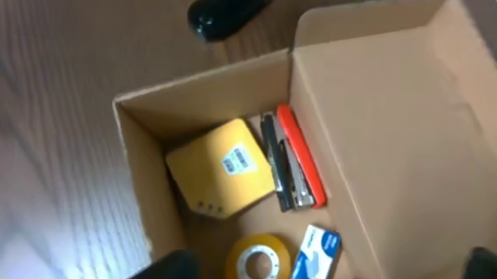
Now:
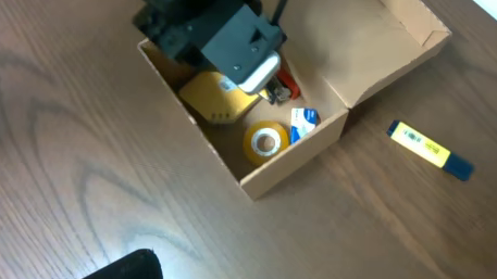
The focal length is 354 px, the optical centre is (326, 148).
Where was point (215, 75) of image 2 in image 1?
[223, 146]
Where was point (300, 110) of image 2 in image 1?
[319, 231]
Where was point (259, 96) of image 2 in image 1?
[272, 191]
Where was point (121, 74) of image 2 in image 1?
[105, 105]
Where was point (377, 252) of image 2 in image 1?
out of view
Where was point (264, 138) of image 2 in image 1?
[258, 257]
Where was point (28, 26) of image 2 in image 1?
[15, 9]
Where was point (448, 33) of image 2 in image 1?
out of view
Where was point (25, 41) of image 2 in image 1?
[4, 27]
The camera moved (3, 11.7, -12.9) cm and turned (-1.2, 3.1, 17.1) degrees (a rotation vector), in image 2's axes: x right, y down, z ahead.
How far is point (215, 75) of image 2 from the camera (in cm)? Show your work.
In image 1: (223, 146)
Lens distortion: small
Without the rotation = (223, 146) rotated by (1.2, -3.1, -17.1) degrees = (205, 172)
Shift in y = 172 - 75 = 97 px
Pixels from centre = 172 - 148 = 24 px
Depth = (focal length · move down - pixels from centre · move ahead) / shift = (354 · 11.7 - 24 · (-12.9)) / 97 = (4141.8 - (-309.6)) / 97 = 4451.4 / 97 = 45.9 cm
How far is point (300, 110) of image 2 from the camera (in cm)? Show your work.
In image 1: (319, 231)
Lens distortion: small
Without the rotation = (319, 231) rotated by (1.2, -3.1, -17.1) degrees = (324, 225)
Shift in y = 225 - 110 = 115 px
Pixels from centre = 225 - 148 = 77 px
Depth = (focal length · move down - pixels from centre · move ahead) / shift = (354 · 11.7 - 77 · (-12.9)) / 115 = (4141.8 - (-993.3)) / 115 = 5135.1 / 115 = 44.7 cm
